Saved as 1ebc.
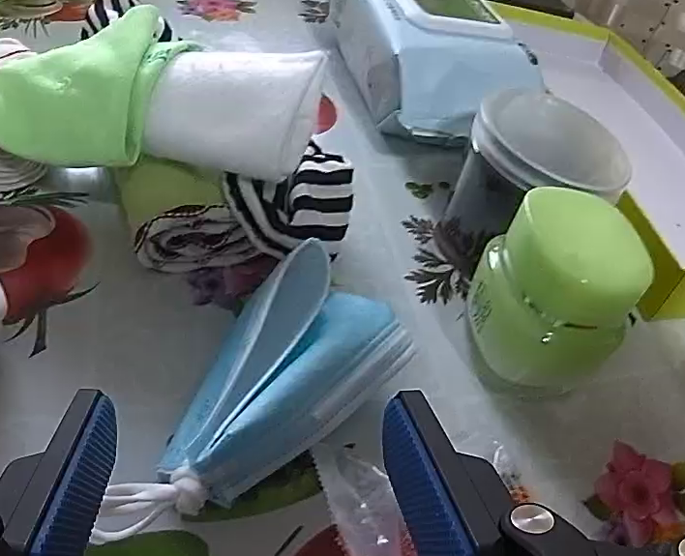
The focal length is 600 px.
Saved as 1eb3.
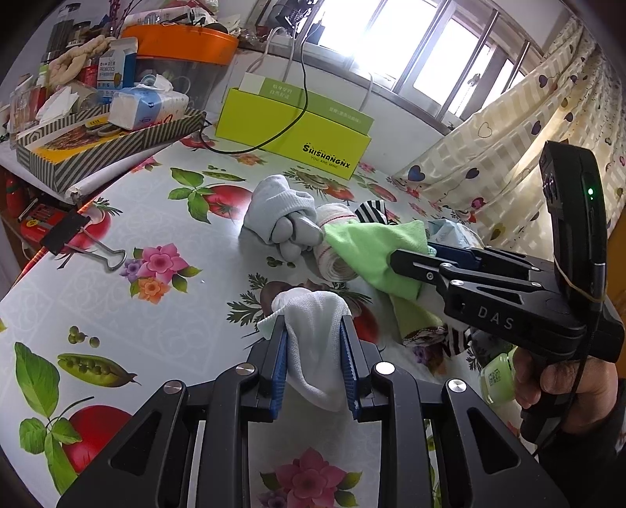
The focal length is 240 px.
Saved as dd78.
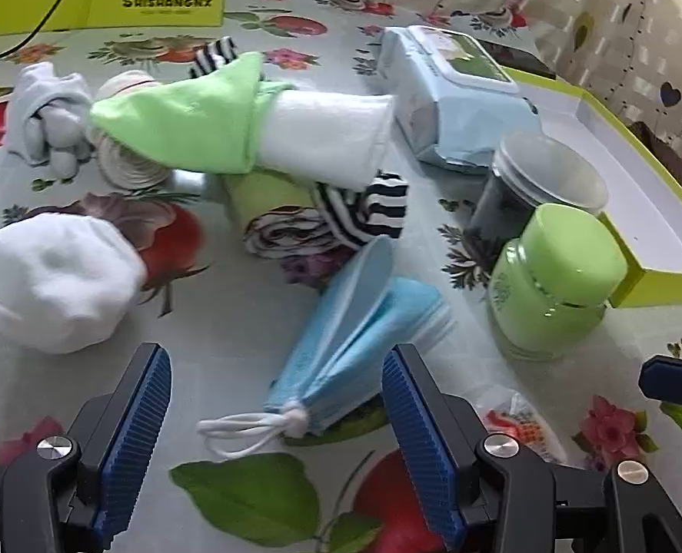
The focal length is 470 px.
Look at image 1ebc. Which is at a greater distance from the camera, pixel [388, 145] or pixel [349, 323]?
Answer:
Farther: pixel [388, 145]
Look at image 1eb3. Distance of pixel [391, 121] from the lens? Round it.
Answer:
About 52 cm from the camera.
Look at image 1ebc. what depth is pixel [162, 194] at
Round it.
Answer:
Close to 20 cm.
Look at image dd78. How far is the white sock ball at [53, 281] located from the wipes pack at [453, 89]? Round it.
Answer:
I get 26 cm.
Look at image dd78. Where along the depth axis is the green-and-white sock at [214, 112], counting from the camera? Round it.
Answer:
Estimated at 20 cm.
